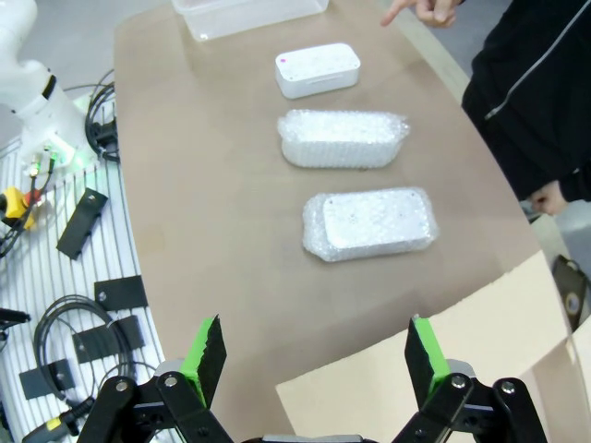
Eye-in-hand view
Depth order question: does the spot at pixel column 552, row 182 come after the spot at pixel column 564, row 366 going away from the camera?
yes
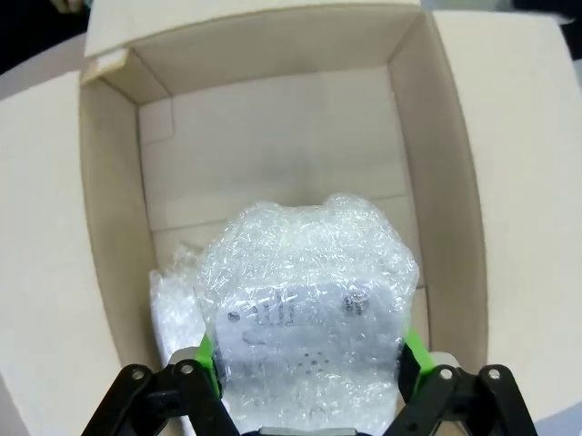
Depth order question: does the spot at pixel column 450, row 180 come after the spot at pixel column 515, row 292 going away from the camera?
yes
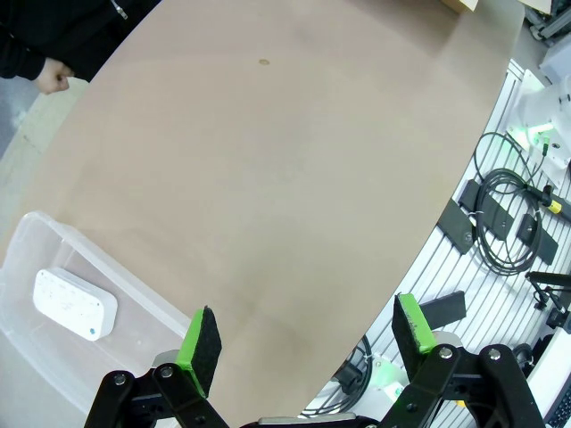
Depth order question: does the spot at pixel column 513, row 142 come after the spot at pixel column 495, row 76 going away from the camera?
yes
